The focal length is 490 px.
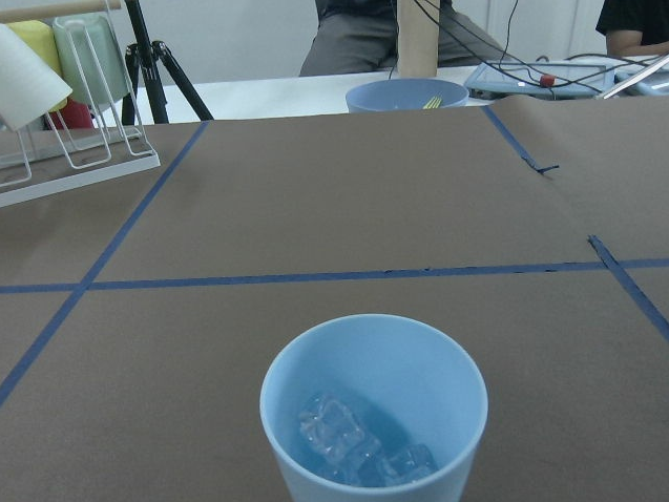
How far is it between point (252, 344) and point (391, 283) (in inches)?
4.37

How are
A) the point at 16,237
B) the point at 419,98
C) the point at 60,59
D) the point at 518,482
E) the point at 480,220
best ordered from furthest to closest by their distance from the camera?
the point at 419,98 → the point at 60,59 → the point at 16,237 → the point at 480,220 → the point at 518,482

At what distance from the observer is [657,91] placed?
3.136 feet

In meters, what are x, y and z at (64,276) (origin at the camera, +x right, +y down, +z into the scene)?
(-0.219, 0.021, 0.395)

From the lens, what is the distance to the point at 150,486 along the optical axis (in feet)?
0.774

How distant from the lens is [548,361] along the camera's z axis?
0.285 meters

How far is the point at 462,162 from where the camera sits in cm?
53.5

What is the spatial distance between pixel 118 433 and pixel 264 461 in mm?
85

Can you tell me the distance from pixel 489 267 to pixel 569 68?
969mm

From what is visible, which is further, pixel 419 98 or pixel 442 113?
pixel 419 98

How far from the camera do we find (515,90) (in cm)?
101.9

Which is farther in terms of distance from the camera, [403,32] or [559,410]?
[403,32]

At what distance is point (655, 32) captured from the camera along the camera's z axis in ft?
4.864

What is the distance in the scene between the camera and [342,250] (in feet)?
1.316

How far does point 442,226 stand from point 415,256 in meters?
0.054

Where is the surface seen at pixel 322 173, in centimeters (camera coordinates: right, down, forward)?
(-1.3, -8.5, 53.5)

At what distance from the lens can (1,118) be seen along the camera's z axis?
489 millimetres

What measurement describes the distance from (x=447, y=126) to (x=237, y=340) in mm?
440

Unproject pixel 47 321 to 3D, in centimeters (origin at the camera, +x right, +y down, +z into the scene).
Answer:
(-20.5, 5.1, 34.8)

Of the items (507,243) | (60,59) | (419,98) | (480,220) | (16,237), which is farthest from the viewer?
(419,98)

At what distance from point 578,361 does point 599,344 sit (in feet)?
0.072

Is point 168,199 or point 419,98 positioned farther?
point 419,98

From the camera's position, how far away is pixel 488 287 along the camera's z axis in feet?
1.142
